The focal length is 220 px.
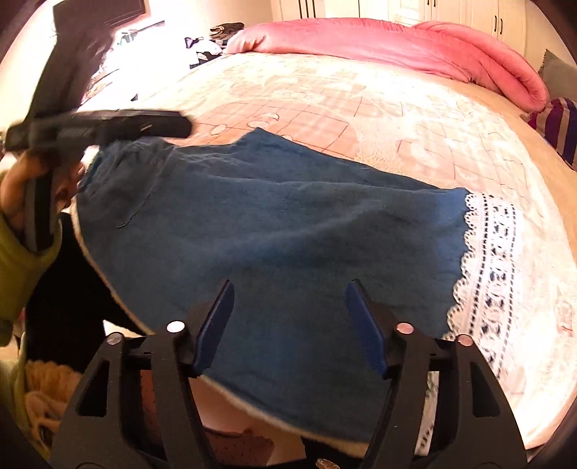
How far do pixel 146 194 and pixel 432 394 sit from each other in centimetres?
31.0

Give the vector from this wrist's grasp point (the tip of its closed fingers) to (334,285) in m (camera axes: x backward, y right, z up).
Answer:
(-0.007, 0.029, 0.001)

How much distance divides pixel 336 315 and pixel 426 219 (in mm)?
98

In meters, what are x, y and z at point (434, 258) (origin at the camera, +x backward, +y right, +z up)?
(-0.130, 0.102, -0.020)

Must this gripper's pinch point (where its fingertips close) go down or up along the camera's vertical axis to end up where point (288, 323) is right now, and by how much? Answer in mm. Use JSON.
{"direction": "down", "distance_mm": 21}

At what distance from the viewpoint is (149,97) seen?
551 millimetres

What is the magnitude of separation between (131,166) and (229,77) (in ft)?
1.467

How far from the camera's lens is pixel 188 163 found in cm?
22.4

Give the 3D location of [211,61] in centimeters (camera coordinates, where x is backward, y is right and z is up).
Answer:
(-80.1, -37.6, 82.5)

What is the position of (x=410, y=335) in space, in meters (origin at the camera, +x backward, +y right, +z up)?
(-0.066, 0.045, -0.039)

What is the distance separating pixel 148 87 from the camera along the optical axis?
1.086 metres

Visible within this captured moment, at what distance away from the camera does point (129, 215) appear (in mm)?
201

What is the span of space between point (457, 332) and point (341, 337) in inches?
2.96

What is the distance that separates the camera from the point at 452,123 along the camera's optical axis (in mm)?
272

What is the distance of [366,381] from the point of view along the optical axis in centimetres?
9.9

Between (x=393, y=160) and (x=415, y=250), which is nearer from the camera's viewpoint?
(x=415, y=250)

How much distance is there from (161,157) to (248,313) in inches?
8.57

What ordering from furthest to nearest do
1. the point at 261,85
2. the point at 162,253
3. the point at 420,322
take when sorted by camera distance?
the point at 261,85 → the point at 162,253 → the point at 420,322

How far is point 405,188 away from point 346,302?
0.367 ft

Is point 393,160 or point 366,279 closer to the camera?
point 366,279

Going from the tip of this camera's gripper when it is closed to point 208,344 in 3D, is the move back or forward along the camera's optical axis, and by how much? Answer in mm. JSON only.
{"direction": "back", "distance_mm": 56}

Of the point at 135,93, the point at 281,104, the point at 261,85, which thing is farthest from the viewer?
the point at 135,93

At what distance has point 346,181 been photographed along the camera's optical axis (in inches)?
7.38

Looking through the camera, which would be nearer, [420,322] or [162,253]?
[420,322]

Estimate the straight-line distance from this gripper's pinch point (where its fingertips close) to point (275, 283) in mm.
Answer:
18

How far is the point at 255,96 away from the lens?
0.374 meters

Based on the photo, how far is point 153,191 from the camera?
0.215 metres
